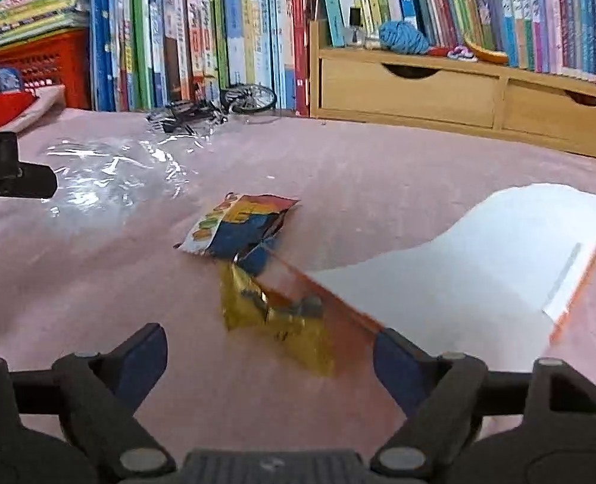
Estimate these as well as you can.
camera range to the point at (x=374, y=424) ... 7.0 inches.
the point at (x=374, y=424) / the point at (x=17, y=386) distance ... 5.7 inches.
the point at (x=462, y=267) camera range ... 10.7 inches.
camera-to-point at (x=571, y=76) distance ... 19.5 inches.
